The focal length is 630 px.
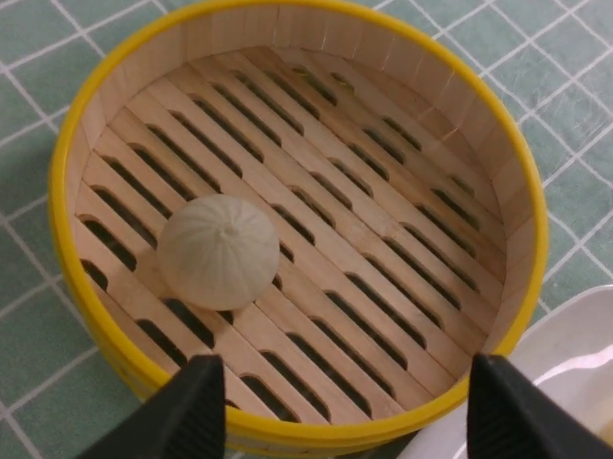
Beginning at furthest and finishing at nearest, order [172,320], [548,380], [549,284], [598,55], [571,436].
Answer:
[598,55] → [549,284] → [548,380] → [172,320] → [571,436]

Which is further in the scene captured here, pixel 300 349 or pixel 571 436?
pixel 300 349

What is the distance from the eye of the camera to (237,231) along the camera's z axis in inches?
10.25

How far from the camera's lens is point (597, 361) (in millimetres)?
318

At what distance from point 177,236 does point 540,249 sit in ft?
0.527

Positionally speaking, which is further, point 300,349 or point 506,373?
point 300,349

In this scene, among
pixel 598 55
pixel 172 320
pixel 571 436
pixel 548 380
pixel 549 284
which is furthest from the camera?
pixel 598 55

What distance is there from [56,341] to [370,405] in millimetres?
144

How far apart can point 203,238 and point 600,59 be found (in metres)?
0.323

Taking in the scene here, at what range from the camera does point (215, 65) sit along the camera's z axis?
1.098 ft

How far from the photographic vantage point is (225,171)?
12.26 inches

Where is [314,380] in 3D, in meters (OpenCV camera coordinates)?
(0.003, 0.065, 0.268)

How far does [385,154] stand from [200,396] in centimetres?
24.6

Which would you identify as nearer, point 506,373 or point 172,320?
point 506,373

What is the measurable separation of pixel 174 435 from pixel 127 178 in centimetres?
23.3

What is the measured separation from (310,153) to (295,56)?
0.191ft

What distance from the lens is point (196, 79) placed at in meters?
0.330

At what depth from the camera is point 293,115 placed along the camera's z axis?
0.333m

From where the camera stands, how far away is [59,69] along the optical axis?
0.354m

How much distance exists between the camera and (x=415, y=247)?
0.310 metres

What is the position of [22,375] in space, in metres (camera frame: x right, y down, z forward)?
(-0.124, 0.064, 0.281)

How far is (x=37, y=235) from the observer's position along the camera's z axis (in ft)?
1.017

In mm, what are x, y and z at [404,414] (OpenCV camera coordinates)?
(38, 71, 241)
